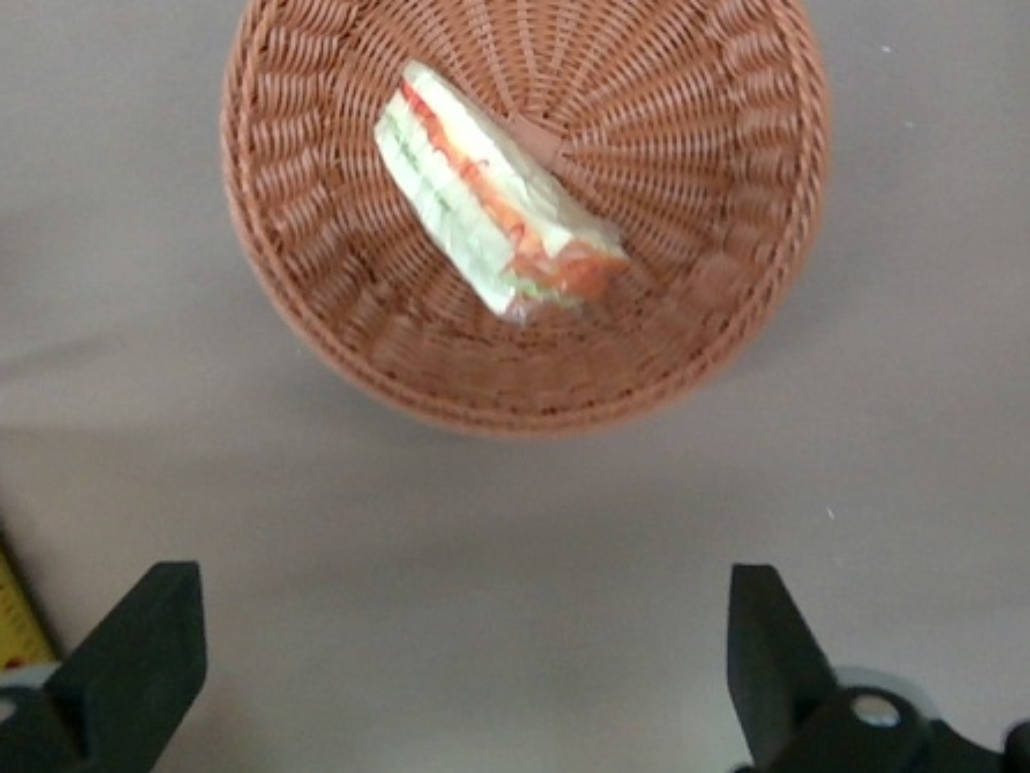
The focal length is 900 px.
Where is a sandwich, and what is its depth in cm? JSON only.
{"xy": [488, 197], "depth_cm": 39.2}
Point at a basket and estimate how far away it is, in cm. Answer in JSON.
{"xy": [693, 3], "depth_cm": 45.5}
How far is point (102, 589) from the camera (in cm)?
56.3
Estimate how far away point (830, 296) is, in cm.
50.9
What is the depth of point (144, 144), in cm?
48.5
